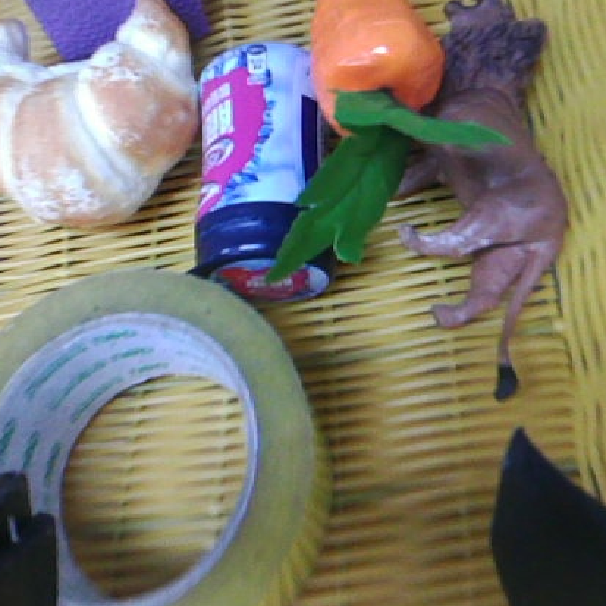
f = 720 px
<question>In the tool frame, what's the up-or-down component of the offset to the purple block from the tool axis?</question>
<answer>82 millimeters up</answer>
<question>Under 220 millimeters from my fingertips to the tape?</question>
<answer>yes</answer>
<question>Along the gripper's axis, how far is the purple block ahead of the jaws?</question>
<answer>182 millimeters</answer>
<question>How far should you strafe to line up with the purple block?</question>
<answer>66 millimeters left</answer>
